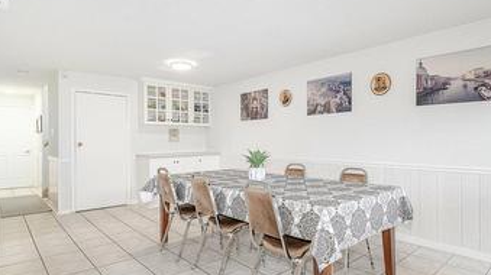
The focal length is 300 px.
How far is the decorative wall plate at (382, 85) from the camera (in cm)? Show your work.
Edge pixels: (380, 72), (380, 95)
True size ~ 29.1 cm
Apparent size = 95 - 72 = 23 px
Distance = focal length * true size / apparent size = 300 * 29.1 / 23 = 379.6 cm
